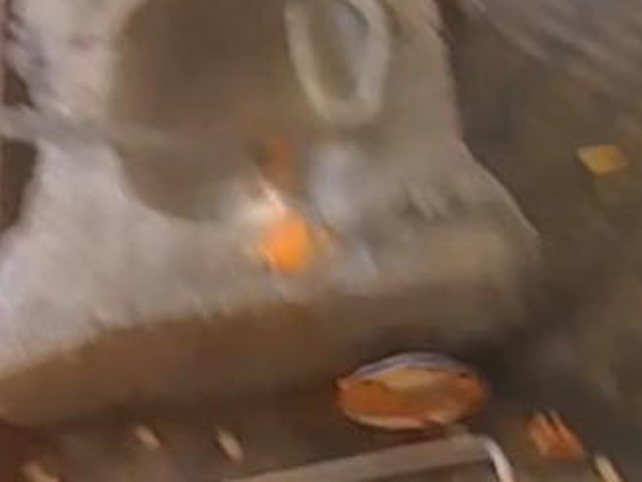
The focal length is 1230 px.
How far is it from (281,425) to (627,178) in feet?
0.753

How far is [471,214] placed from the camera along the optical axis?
0.540m

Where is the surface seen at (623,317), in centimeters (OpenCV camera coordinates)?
(15.6, 3.9, 62.9)

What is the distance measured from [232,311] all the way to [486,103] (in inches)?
9.14

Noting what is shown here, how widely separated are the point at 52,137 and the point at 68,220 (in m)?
0.040

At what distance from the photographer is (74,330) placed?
546mm

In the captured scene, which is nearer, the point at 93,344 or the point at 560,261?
the point at 93,344

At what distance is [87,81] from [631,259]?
0.958 feet

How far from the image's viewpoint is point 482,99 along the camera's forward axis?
27.57 inches

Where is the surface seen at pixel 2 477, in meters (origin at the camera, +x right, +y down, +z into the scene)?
(-0.157, 0.117, 0.631)

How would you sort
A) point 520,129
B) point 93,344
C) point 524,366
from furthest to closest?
point 520,129, point 524,366, point 93,344

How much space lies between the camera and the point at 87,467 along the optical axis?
629 millimetres

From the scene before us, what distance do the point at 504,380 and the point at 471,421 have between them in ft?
0.118

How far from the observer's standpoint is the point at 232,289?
54.3cm

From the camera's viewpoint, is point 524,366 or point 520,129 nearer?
point 524,366

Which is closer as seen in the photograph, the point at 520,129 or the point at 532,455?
the point at 532,455

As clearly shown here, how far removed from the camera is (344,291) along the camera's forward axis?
1.775 ft

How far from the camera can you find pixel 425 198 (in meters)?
0.541

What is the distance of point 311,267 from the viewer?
21.32 inches

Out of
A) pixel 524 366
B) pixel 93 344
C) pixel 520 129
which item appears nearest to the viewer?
pixel 93 344

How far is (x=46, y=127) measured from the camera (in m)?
0.573

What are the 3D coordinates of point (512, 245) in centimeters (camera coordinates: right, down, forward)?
(8.6, 0.2, 54.8)

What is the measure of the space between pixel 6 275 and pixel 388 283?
0.562 feet
